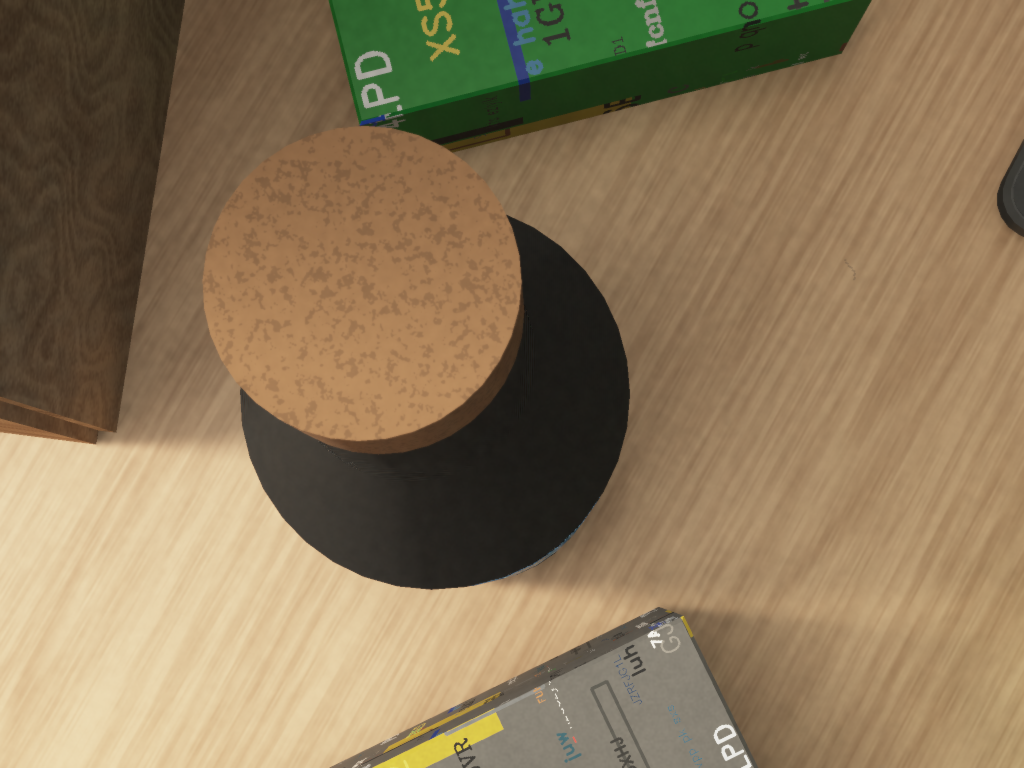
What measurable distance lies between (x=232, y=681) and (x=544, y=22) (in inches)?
6.72

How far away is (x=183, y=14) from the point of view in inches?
15.33

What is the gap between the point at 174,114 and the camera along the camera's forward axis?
1.267ft

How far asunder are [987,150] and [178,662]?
0.233 m

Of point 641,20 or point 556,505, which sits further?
point 641,20

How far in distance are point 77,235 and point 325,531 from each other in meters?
0.135

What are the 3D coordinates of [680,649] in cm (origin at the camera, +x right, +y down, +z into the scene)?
(3.3, 5.1, 29.8)

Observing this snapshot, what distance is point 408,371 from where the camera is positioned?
14.4cm

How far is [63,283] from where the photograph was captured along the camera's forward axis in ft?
1.068

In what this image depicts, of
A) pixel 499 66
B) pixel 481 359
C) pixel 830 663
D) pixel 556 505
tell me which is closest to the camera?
pixel 481 359

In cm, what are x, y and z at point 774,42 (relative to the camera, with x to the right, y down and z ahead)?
(6.1, -8.0, 36.0)

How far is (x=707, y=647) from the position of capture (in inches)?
14.48

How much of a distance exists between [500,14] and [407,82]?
2.6cm

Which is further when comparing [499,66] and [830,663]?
[830,663]

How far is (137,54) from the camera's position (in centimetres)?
35.6

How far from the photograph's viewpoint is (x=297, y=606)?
0.371 m

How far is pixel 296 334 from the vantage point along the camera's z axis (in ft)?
0.474
